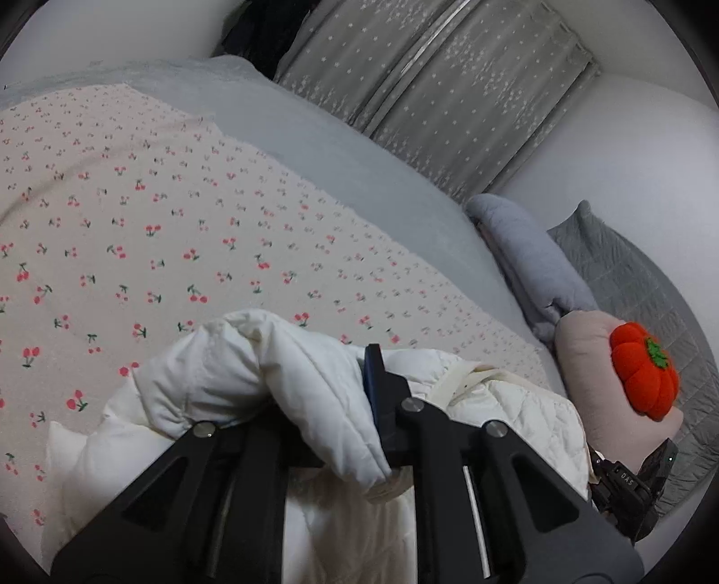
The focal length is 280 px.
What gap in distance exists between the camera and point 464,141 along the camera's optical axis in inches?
76.10

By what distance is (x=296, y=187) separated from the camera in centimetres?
37.7

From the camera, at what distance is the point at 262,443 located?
2.61 inches

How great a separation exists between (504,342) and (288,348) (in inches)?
20.93

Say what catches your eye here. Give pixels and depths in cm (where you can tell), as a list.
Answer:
- cherry-print blanket [180, 234]: 20.1 cm
- orange pumpkin plush [643, 373]
- beige pillow [589, 355]

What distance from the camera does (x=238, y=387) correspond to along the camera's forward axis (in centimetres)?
7.6

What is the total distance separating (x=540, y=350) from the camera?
624 mm

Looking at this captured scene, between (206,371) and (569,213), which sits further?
(569,213)

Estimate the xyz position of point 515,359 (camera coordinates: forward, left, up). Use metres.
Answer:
(0.461, -0.336, -0.141)

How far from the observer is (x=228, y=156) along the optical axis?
32.8cm

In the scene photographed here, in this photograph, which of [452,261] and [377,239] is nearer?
[377,239]

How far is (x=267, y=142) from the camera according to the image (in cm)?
43.9

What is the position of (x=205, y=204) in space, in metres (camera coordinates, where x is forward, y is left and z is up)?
(0.242, 0.138, 0.082)

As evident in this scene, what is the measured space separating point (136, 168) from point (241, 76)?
0.95m

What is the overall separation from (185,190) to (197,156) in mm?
86

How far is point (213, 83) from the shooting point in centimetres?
55.0

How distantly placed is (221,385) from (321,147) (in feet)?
2.12

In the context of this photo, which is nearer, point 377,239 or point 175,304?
point 175,304
